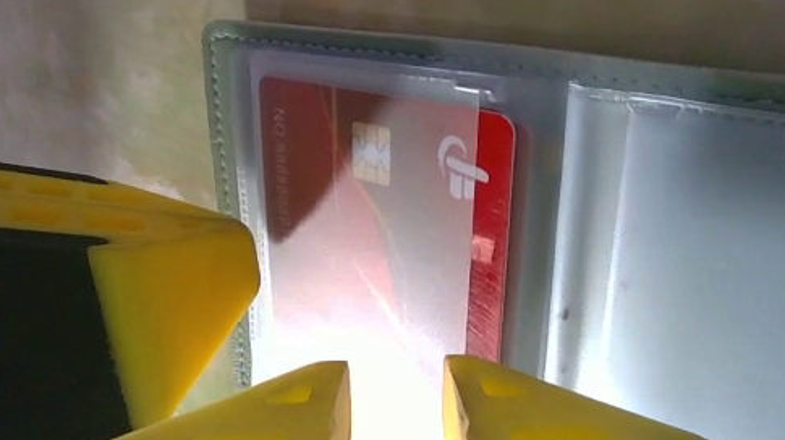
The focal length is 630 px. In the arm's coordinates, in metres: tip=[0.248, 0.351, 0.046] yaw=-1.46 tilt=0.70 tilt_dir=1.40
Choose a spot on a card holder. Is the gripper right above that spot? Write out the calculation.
Card holder: pixel (701, 266)
Going straight down, the gripper lands at: (476, 324)
Gap right in the picture ≈ 0.033 m
Gap up in the picture ≈ 0.020 m
Picture right, in the arm's axes = (cos(yaw), sin(yaw)) = (cos(-1.46), sin(-1.46)) = (0.111, -0.994)
Picture up, in the arm's axes = (-sin(yaw), cos(yaw)) = (0.994, 0.111)
Move = gap right × picture right + gap up × picture up = 0.033 × (0.111, -0.994) + 0.020 × (0.994, 0.111) = (0.024, -0.031) m
New position = tip + move = (0.248, 0.351) + (0.024, -0.031) = (0.272, 0.320) m
Distance to move = √(0.024² + (-0.031)²) = 0.039 m
Lined up (within 0.02 m)? 0.039 ≥ 0.02, so no
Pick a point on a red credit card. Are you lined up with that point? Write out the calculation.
Red credit card: pixel (389, 188)
Going straight down, the gripper lands at: (476, 324)
Gap right in the picture ≈ -0.018 m
Gap up in the picture ≈ 0.022 m
Picture right, in the arm's axes = (cos(yaw), sin(yaw)) = (cos(-1.46), sin(-1.46)) = (0.111, -0.994)
Picture up, in the arm's axes = (-sin(yaw), cos(yaw)) = (0.994, 0.111)
Move = gap right × picture right + gap up × picture up = -0.018 × (0.111, -0.994) + 0.022 × (0.994, 0.111) = (0.020, 0.020) m
New position = tip + move = (0.248, 0.351) + (0.020, 0.020) = (0.268, 0.371) m
Distance to move = √(0.020² + 0.020²) = 0.028 m
Lined up (within 0.02 m)? 0.028 ≥ 0.02, so no
